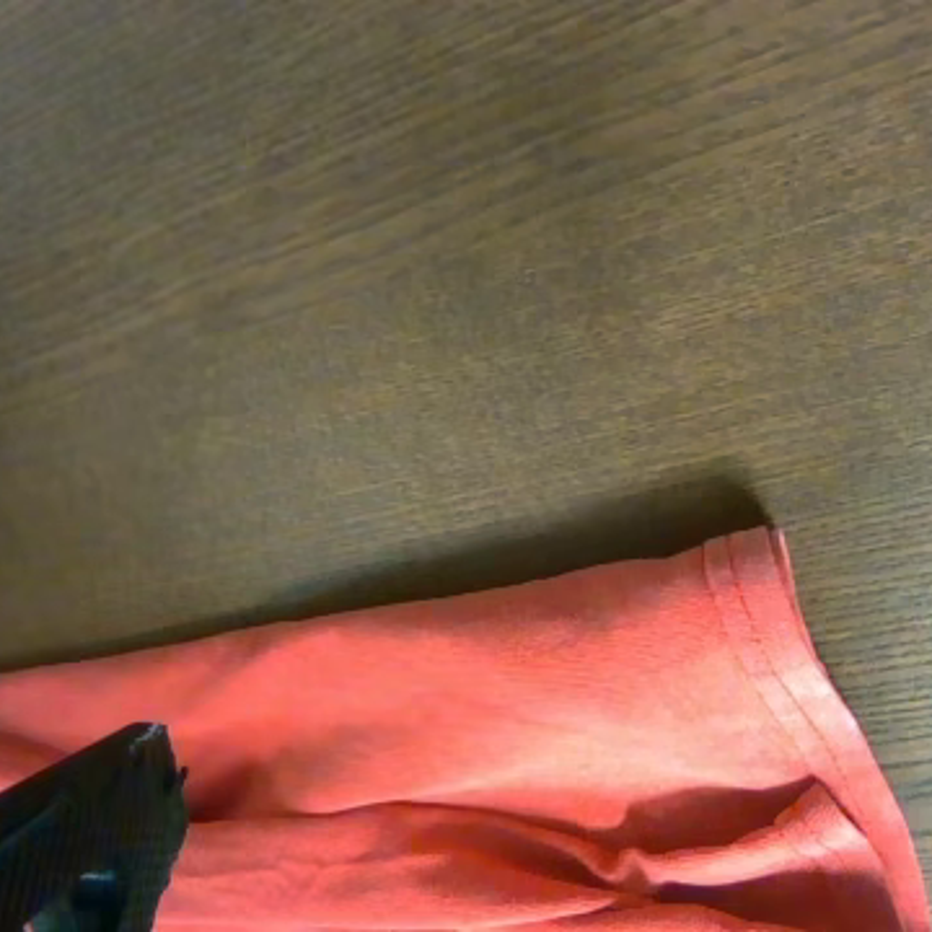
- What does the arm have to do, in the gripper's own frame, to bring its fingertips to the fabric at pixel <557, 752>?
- left 0.4 centimetres, down 8.6 centimetres, forward 9.4 centimetres
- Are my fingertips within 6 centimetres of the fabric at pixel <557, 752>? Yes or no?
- no
